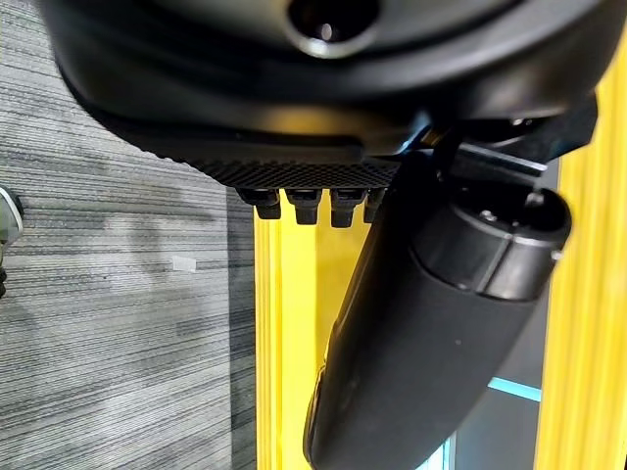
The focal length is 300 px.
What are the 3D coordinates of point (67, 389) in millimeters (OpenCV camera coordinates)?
(-388, 213, 435)

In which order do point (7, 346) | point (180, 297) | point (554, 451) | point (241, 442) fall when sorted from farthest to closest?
1. point (241, 442)
2. point (180, 297)
3. point (7, 346)
4. point (554, 451)

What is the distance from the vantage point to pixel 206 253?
21.86 inches

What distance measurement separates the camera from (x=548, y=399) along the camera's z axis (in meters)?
0.223

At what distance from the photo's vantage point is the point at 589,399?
200 millimetres

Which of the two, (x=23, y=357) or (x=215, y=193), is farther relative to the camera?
(x=215, y=193)

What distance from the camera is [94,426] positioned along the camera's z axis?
459 mm

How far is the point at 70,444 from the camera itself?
1.440 feet

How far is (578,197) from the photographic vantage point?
0.212 metres

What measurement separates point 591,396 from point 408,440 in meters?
0.211

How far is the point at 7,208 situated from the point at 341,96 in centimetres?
52.3

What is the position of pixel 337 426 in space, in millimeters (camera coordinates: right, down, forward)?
(2, 46, 76)

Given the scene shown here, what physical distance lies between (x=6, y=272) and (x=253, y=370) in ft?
1.434

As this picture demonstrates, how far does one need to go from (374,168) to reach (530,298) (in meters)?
0.046

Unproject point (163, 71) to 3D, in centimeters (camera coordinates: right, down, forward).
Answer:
(-2.5, -2.7, 4.5)

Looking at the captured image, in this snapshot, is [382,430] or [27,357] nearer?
[382,430]

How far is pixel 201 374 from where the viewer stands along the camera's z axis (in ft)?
1.849

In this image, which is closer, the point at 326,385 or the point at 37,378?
the point at 326,385

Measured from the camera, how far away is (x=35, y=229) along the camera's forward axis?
40.4 cm

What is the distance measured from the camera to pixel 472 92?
0.047 m

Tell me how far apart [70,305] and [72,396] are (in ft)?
0.455

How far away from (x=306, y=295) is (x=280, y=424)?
0.665 feet

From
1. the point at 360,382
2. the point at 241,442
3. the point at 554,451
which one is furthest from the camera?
the point at 241,442
